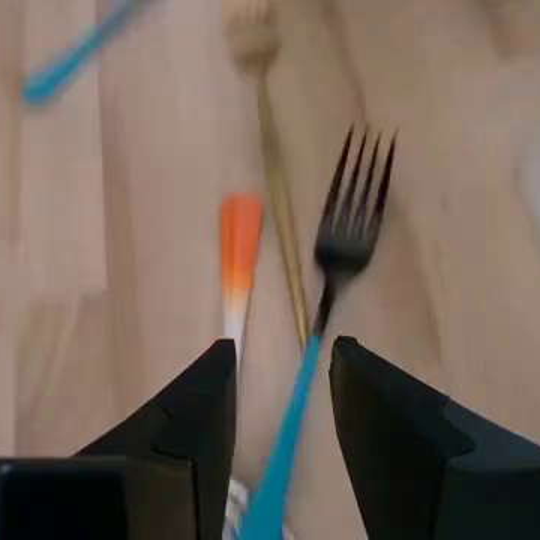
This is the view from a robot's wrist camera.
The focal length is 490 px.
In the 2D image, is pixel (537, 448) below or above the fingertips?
Below
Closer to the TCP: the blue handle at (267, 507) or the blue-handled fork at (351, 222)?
The blue handle
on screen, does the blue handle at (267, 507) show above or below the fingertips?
Below
